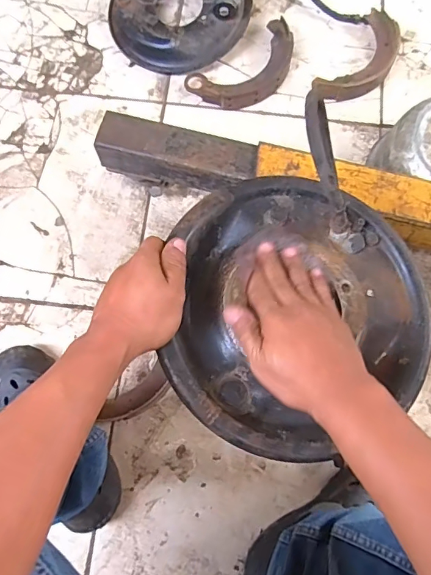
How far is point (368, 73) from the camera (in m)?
0.849
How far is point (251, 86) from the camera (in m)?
0.843
